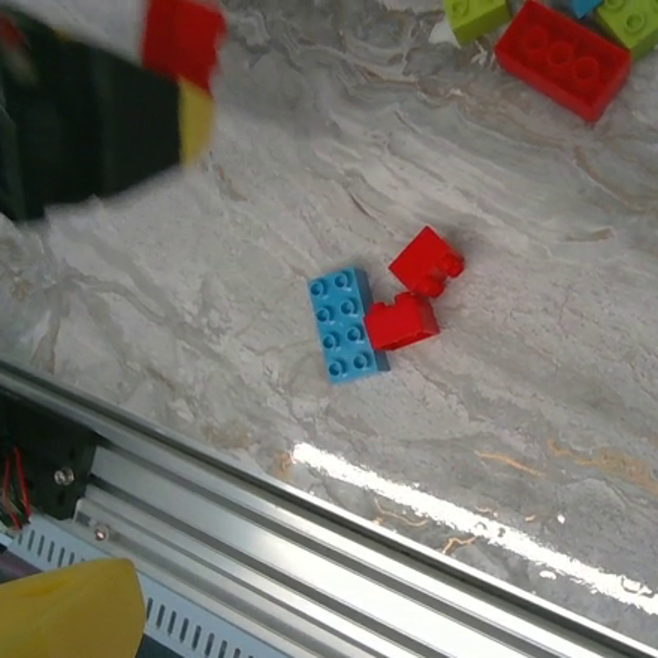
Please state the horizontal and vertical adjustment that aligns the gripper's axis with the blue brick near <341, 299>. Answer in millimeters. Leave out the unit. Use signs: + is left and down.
41, 42
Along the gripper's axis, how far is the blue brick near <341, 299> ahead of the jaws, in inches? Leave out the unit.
10.0
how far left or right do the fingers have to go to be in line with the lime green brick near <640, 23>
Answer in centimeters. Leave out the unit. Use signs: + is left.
-11.2
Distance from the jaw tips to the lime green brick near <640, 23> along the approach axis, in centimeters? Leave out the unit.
25.7
